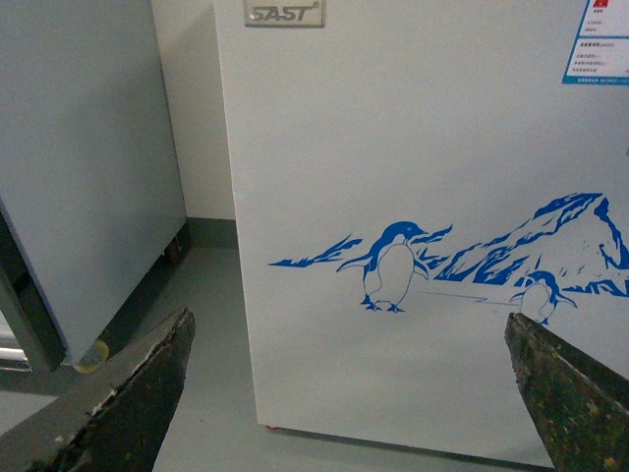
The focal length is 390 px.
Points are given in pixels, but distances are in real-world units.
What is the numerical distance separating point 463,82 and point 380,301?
251 mm

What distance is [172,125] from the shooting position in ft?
3.155

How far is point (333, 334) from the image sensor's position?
506 mm

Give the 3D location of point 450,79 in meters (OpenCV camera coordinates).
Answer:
(0.120, -0.143, 0.343)

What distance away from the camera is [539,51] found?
12.68 inches

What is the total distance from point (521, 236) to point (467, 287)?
0.080 m

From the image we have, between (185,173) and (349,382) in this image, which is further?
(185,173)

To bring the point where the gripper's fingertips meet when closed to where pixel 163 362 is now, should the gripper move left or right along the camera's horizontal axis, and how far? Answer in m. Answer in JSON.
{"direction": "left", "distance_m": 0.041}

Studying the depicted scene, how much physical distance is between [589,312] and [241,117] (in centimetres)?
42.8

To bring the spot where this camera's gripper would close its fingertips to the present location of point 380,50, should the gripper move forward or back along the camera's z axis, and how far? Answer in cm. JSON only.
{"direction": "forward", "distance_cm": 23.9}

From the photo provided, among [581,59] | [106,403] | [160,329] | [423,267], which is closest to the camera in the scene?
[106,403]

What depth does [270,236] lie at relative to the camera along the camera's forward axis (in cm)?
45.1

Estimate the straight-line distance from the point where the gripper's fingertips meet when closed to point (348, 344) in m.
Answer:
0.424

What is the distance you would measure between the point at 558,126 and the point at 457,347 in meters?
0.273

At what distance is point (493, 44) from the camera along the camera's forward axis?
0.325 m

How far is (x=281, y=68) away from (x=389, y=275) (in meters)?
0.247

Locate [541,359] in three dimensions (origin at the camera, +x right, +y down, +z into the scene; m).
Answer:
(0.050, 0.026, 0.086)

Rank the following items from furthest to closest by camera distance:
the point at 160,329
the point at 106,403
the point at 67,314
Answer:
the point at 67,314 > the point at 160,329 > the point at 106,403

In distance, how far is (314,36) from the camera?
13.53 inches

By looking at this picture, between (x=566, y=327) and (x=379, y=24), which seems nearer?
(x=379, y=24)

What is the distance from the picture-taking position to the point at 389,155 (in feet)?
1.258

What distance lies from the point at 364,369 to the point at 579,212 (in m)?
0.313

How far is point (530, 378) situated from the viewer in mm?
89

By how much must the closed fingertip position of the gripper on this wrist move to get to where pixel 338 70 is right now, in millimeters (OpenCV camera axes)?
(13, -176, 252)

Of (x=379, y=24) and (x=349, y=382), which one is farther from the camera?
(x=349, y=382)

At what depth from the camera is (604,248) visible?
39.2cm

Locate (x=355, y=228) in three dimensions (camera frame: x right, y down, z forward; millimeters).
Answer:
(45, -14, 427)
